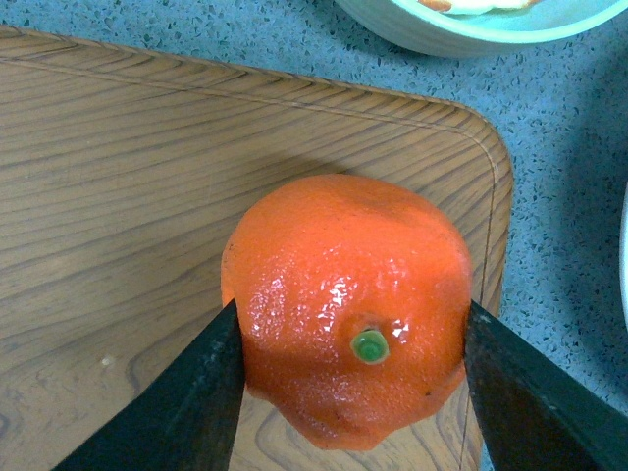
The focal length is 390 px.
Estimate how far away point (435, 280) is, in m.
0.088
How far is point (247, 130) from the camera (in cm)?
13.8
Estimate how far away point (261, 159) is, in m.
0.139
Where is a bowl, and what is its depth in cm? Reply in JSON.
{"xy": [406, 24], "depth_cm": 11.1}
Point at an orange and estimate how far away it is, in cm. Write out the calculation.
Position in the image: (345, 272)
Edges: (237, 305), (465, 320)
Size in pixels = sqrt((465 - 237)^2 + (320 - 305)^2) = 228 px
True size: about 5.3 cm
Distance from the camera = focal length * true size / size in pixels = 390 * 5.3 / 228 = 9.1 cm
